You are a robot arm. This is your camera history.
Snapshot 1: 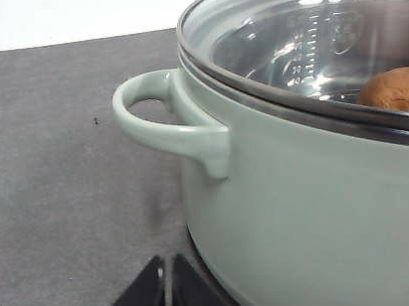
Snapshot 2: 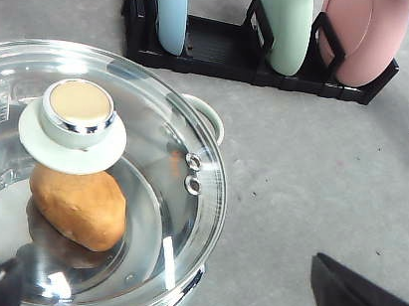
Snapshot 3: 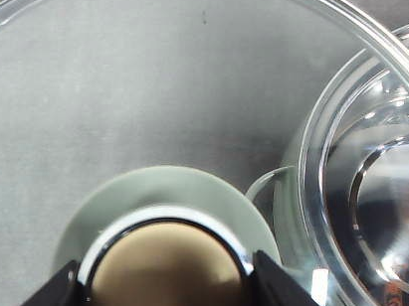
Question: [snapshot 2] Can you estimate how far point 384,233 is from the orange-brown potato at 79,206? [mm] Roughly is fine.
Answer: Estimated: 416 mm.

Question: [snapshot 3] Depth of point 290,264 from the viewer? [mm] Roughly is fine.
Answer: The depth is 293 mm.

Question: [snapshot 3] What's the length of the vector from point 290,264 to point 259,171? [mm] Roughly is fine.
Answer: Approximately 157 mm.

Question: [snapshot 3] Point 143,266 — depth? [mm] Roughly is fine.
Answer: Somewhere near 109 mm.

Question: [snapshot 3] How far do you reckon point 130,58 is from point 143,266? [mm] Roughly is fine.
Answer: About 409 mm.

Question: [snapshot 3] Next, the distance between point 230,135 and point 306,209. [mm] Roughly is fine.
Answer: That's roughly 176 mm.

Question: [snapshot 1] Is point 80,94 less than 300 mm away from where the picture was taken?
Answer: No

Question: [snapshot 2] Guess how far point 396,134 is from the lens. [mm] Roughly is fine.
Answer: Approximately 742 mm.

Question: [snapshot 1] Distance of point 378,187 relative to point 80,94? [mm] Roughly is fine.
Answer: Around 444 mm.

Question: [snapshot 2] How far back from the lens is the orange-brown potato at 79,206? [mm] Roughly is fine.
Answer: Approximately 346 mm.

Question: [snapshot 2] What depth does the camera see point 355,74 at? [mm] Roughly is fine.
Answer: Close to 689 mm.

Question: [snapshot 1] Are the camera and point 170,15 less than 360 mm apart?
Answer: No

